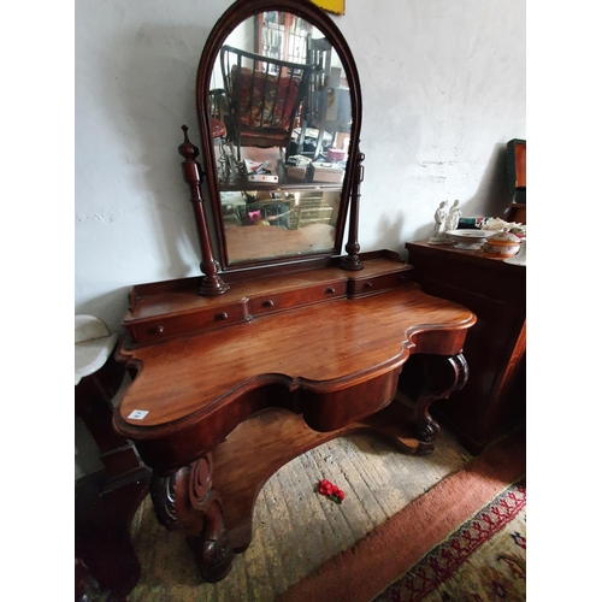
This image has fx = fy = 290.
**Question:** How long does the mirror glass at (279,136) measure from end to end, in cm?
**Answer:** 82.5

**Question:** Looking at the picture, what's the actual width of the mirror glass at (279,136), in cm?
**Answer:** 46.5

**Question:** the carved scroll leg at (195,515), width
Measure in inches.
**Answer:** 6.4

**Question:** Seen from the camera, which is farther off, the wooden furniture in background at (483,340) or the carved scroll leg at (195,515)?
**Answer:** wooden furniture in background

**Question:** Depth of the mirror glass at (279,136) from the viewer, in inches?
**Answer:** 38.4

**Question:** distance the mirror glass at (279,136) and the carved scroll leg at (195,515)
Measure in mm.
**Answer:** 1177

